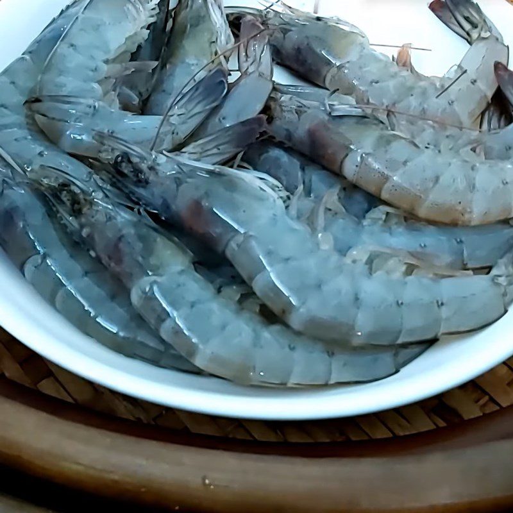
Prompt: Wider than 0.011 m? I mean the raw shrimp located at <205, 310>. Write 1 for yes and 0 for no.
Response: 1

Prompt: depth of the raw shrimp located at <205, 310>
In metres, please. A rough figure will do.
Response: 0.31 m

